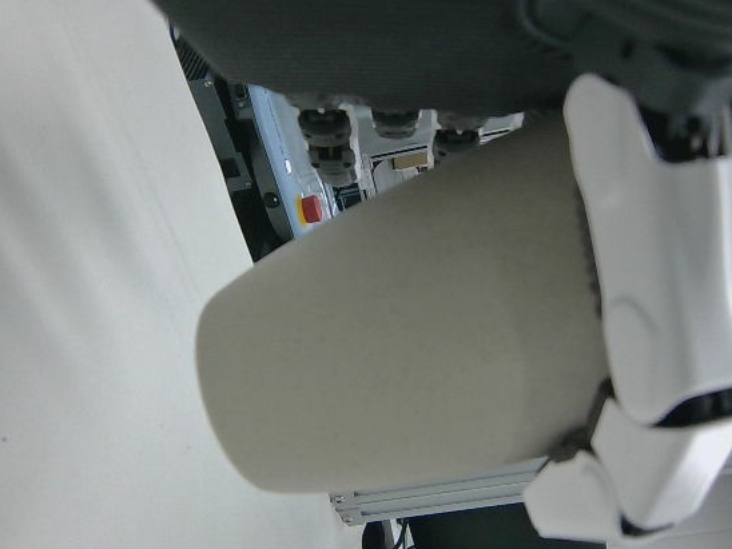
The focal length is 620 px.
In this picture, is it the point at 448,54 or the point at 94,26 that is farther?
the point at 94,26

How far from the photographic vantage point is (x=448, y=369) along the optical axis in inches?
4.11

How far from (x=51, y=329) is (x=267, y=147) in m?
0.37

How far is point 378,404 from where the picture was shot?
11.1 cm

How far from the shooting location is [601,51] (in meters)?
0.07

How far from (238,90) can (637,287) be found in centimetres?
55.2

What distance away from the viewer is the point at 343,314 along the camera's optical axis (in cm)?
11.3

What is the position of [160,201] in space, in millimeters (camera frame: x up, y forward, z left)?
(45, 381, 125)

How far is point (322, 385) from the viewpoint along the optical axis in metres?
0.12

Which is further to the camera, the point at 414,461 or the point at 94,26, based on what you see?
the point at 94,26

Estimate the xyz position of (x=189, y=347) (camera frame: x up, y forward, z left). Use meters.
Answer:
(-0.045, 0.385, 0.108)

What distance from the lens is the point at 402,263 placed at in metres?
0.11

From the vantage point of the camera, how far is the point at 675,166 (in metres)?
0.07

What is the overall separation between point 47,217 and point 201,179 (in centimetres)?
17.8

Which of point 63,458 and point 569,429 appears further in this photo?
point 63,458

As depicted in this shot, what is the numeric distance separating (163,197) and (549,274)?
329mm

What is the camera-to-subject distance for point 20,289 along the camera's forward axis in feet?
0.82

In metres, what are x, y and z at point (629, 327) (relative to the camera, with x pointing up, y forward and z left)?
(-0.007, 0.079, -0.034)

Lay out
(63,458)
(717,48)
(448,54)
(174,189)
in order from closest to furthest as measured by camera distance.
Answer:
(717,48)
(448,54)
(63,458)
(174,189)

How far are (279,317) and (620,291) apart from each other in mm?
65

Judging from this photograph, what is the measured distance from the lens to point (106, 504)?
281 mm

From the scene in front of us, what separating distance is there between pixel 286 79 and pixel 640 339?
61 millimetres

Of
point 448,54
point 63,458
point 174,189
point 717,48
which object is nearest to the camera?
point 717,48
